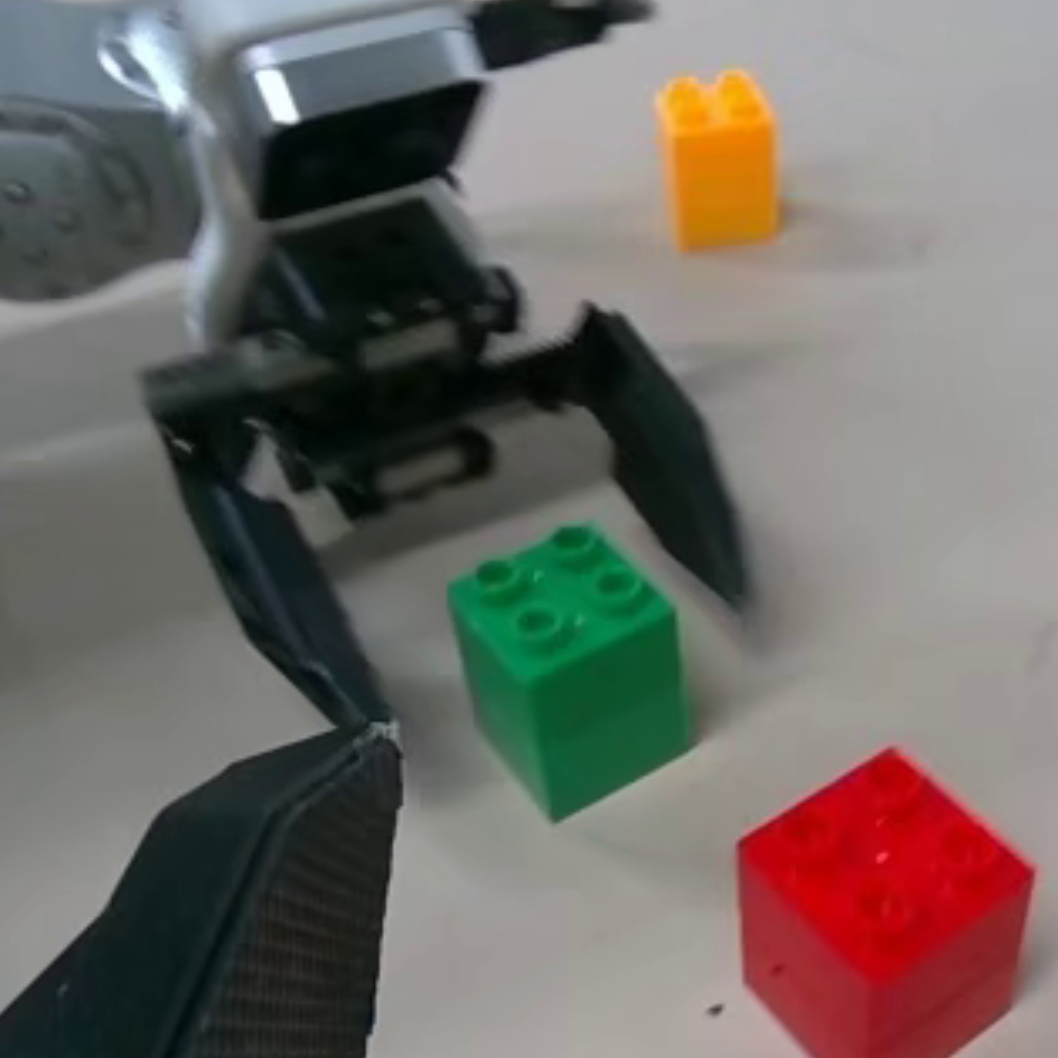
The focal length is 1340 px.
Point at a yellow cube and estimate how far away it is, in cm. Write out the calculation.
Position in the image: (713, 125)
Edges: (712, 84), (730, 244)
Apparent span = sqrt((730 - 712)^2 + (244 - 84)^2) = 161 px
Real span ≈ 4.5 cm
Distance = focal length * real span / apparent span = 1340 * 4.5 / 161 = 37.5 cm
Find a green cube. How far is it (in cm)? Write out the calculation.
Position in the image: (565, 636)
Edges: (518, 556), (634, 776)
Apparent span = sqrt((634 - 518)^2 + (776 - 556)^2) = 249 px
Real span ≈ 4.5 cm
Distance = focal length * real span / apparent span = 1340 * 4.5 / 249 = 24.2 cm
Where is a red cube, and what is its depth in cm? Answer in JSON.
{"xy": [885, 905], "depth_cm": 17.8}
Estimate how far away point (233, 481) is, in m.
0.261
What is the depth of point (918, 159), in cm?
43.2
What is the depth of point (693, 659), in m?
0.269
